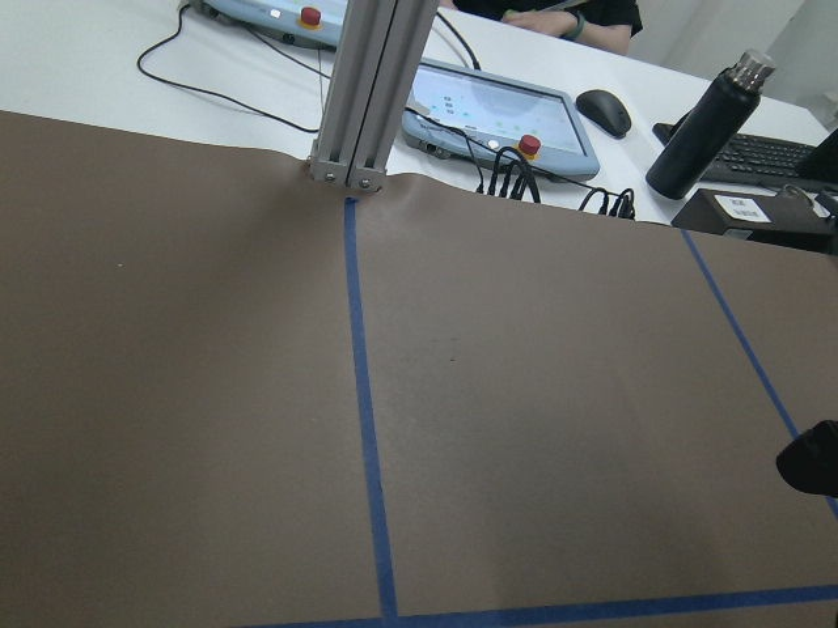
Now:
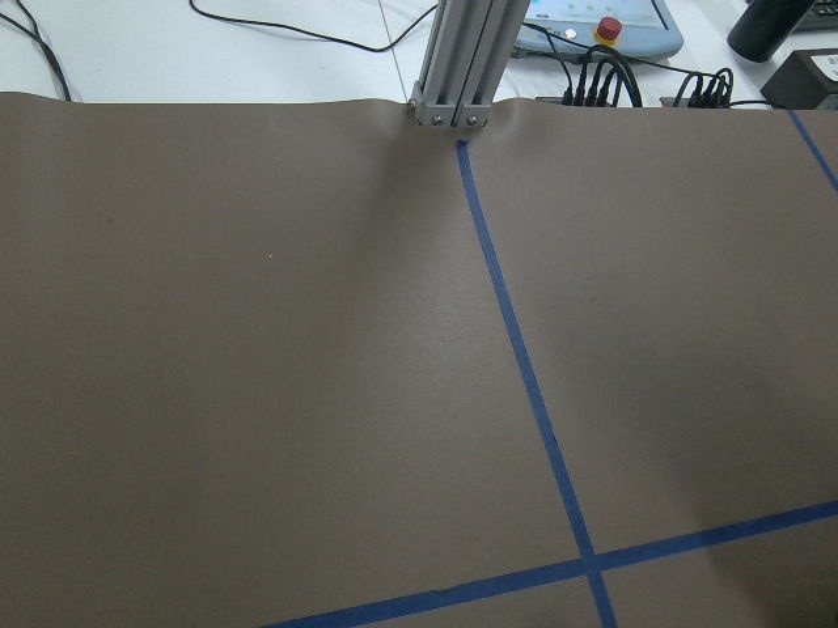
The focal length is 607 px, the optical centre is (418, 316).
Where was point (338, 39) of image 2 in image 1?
[273, 116]
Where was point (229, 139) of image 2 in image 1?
[116, 160]
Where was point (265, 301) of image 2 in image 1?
[100, 306]
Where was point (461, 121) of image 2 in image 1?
[354, 182]
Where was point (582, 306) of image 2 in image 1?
[440, 363]
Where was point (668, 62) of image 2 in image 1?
[583, 182]
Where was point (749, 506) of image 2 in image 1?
[583, 589]
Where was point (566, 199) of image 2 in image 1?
[446, 266]
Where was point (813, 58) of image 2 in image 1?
[717, 197]
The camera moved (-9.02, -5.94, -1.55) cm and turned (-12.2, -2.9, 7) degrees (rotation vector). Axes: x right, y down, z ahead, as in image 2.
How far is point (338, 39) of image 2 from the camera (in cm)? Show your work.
Match in image 1: (273, 116)
Lens distortion: small
Without the rotation = (273, 116) rotated by (12.2, 2.9, -7) degrees = (259, -17)
Disparity in x = 259 - 338 = -79 px
Pixels from centre = 259 - 418 = -159 px
Depth = (focal length · move right - pixels from centre · move ahead) / disparity = (607 · (-9.02) - (-159) · (-1.55)) / (-79) = (-5475.14 - 246.45) / (-79) = -5721.59 / (-79) = 72.4 cm
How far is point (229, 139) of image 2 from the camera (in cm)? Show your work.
Match in image 1: (116, 160)
Lens distortion: small
Without the rotation = (116, 160) rotated by (12.2, 2.9, -7) degrees = (107, 58)
Disparity in x = 107 - 229 = -122 px
Pixels from centre = 107 - 418 = -311 px
Depth = (focal length · move right - pixels from centre · move ahead) / disparity = (607 · (-9.02) - (-311) · (-1.55)) / (-122) = (-5475.14 - 482.05) / (-122) = -5957.19 / (-122) = 48.8 cm
